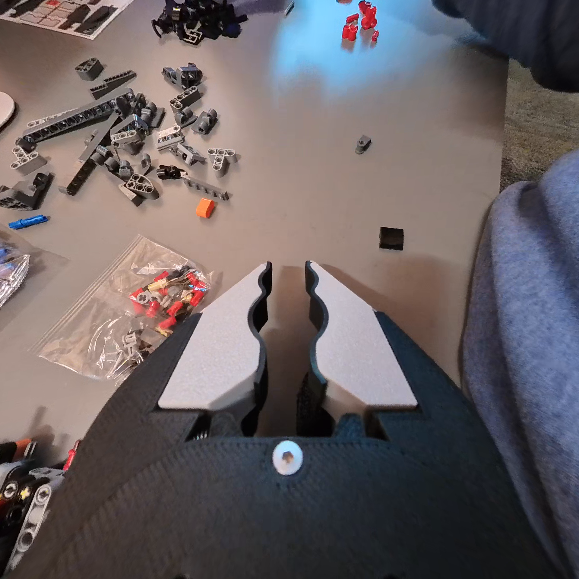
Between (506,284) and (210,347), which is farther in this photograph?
(506,284)

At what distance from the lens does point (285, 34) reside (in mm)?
266

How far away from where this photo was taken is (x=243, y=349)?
79 millimetres

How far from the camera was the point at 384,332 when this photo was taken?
85mm

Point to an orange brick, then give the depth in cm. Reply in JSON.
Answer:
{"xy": [205, 207], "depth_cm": 18.4}

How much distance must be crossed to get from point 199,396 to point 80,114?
0.29 metres

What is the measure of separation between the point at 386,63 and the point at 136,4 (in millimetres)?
305

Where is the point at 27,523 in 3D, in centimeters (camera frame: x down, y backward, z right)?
(10.2, -10.6, -11.4)

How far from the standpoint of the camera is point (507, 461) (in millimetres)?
122

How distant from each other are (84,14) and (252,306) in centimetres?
43.9

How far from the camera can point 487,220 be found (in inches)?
7.06

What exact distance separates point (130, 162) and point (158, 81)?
0.344 ft

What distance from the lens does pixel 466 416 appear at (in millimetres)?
60

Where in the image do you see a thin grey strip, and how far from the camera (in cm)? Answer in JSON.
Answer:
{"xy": [205, 189], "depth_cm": 19.3}

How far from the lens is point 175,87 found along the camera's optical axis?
0.24m

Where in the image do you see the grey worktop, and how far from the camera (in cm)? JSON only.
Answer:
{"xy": [313, 175], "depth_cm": 20.2}

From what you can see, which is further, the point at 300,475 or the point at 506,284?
the point at 506,284

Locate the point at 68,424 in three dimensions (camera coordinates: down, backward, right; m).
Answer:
(0.079, -0.143, -0.130)

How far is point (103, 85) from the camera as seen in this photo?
0.780 ft

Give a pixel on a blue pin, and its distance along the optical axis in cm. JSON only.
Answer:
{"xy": [28, 221], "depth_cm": 18.5}

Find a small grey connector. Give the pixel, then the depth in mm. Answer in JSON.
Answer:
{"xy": [362, 144], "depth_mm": 201}

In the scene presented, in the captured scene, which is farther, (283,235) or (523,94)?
(523,94)

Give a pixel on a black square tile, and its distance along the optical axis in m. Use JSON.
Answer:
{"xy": [391, 238], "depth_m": 0.176}
